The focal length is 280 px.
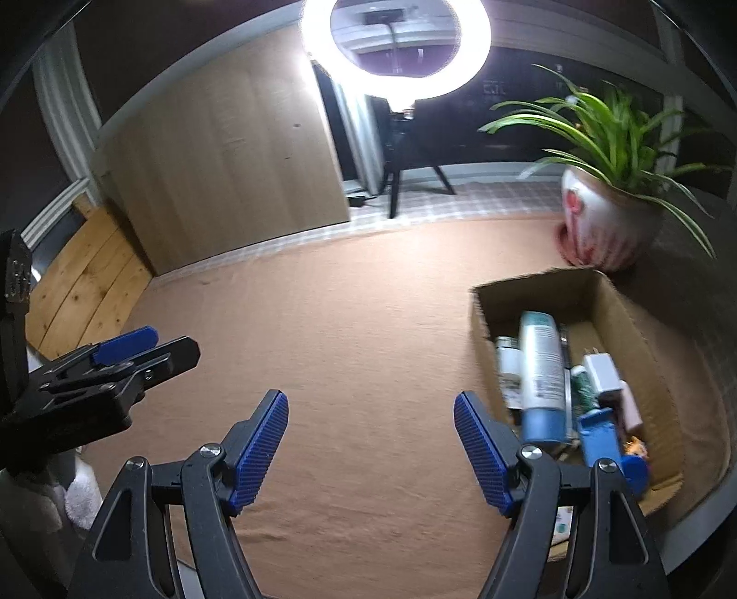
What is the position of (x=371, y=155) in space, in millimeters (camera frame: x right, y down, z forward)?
(4, -333, 511)

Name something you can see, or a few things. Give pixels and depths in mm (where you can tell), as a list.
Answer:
- wooden panel (221,171): 445 mm
- blue cap (543,426): 198 mm
- potted spider plant (608,221)
- white charger (601,371): 208 mm
- open cardboard box (613,295): 224 mm
- wooden floor (88,286)

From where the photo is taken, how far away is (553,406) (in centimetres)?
20.4

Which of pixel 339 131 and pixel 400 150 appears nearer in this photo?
pixel 400 150

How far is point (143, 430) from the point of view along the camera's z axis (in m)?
0.315

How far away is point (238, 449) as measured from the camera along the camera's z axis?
2.89 inches

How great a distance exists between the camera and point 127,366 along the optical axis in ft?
0.315

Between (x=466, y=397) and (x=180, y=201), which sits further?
(x=180, y=201)

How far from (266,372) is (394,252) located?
0.254 metres

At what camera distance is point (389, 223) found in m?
0.488

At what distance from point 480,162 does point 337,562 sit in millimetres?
738

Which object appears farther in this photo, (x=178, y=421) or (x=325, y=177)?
(x=325, y=177)

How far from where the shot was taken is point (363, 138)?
0.475 meters

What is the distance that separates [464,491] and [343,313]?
10.16 inches

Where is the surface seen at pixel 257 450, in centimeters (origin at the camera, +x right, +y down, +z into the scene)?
(-3.6, 4.2, 7.9)

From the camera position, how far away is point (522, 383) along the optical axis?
235mm

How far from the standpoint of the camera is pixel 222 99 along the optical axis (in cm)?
34.8

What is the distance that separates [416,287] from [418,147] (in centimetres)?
28.4
